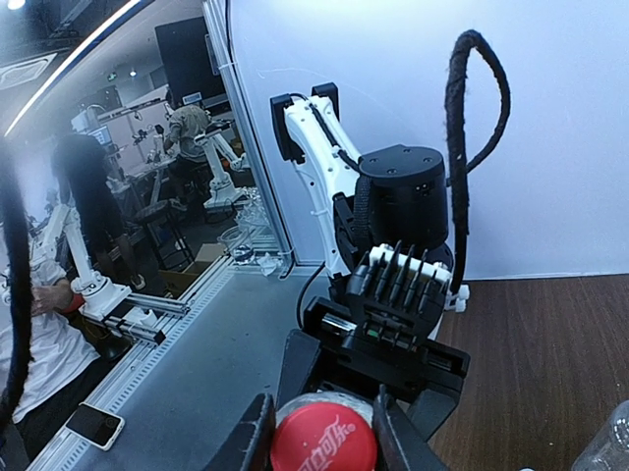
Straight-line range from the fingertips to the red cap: 0.5 inches.
